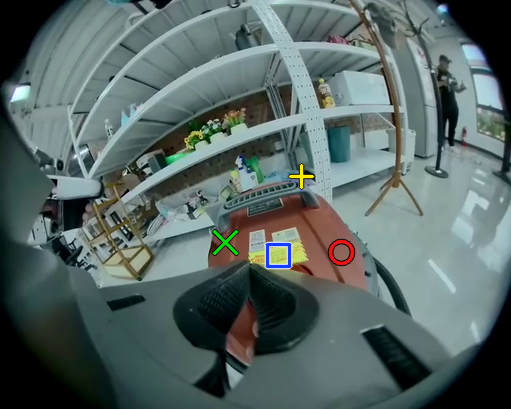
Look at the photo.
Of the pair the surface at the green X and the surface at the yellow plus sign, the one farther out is the surface at the yellow plus sign.
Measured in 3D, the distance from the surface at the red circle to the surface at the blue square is 66 mm.
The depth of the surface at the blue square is 123 mm.
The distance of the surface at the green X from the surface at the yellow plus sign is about 766 mm.
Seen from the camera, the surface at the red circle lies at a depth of 101 mm.
